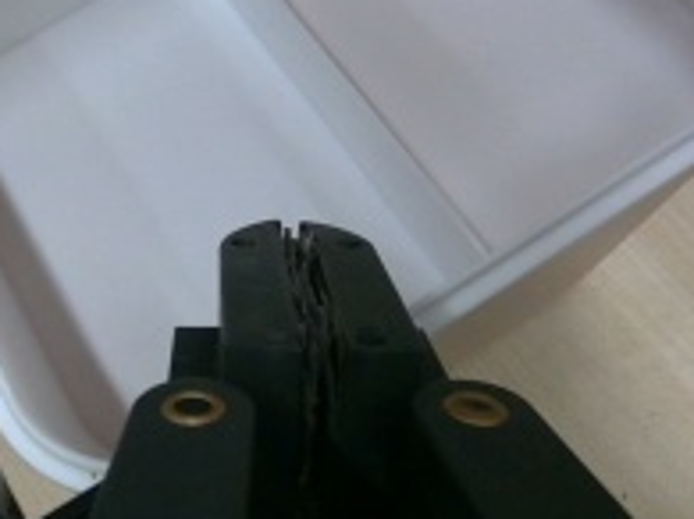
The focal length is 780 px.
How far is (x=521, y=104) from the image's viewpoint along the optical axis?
161mm

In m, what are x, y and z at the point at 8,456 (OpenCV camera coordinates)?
(-0.110, 0.065, 0.240)

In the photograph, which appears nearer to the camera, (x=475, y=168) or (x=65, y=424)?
(x=65, y=424)

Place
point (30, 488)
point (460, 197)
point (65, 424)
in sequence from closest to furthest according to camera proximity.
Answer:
point (65, 424), point (460, 197), point (30, 488)

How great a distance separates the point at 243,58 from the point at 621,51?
0.077 meters

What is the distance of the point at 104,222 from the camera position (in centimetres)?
15.3

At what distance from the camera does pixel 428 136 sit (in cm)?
15.8

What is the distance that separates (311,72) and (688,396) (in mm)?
159

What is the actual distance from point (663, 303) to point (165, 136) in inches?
6.66

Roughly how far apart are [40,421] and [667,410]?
19.2 cm

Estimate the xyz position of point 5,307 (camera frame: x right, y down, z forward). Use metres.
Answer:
(-0.065, 0.009, 0.139)

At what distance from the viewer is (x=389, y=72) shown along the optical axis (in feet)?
0.535

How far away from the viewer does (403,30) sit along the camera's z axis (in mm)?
167

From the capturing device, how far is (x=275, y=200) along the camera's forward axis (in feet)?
0.511

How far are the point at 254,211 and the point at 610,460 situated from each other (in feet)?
0.473

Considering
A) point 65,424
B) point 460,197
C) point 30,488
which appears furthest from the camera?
point 30,488

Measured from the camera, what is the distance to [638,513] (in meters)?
0.236

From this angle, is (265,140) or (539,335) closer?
(265,140)

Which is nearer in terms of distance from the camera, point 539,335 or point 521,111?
point 521,111

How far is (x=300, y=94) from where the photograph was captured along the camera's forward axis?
16.3cm

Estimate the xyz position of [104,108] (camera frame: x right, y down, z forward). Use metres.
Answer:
(-0.053, -0.033, 0.162)

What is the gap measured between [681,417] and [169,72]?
17.9cm

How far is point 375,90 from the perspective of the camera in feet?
0.530
